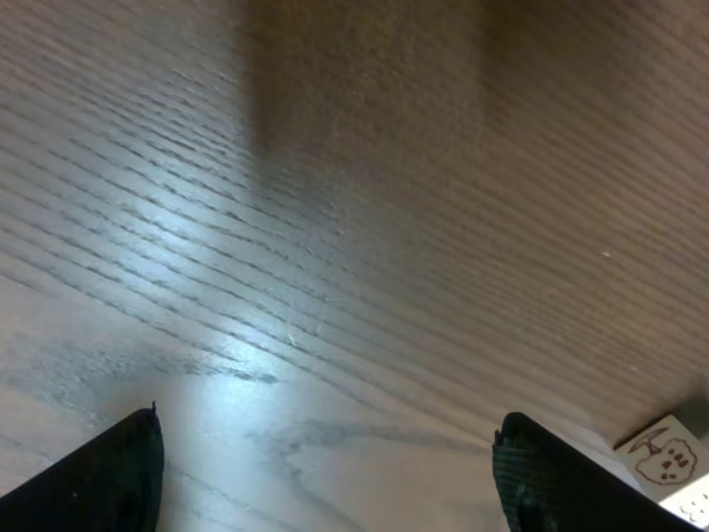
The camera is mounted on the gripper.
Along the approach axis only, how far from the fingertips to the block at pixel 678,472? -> roughly 2.6 in
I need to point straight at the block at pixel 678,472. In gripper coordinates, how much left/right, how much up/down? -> right by 5.6 in and down by 3.5 in
